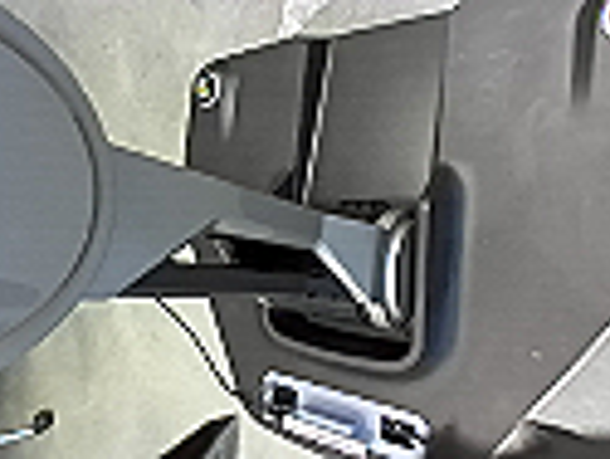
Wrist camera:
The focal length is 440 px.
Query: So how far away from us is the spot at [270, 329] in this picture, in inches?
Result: 21.8 inches
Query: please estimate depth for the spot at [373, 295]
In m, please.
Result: 0.403 meters
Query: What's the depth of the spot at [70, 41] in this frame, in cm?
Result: 133.4 centimeters
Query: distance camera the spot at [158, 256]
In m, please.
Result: 0.226 meters
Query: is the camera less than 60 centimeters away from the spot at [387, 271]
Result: yes
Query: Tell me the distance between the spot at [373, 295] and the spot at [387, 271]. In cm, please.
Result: 2.6 centimeters
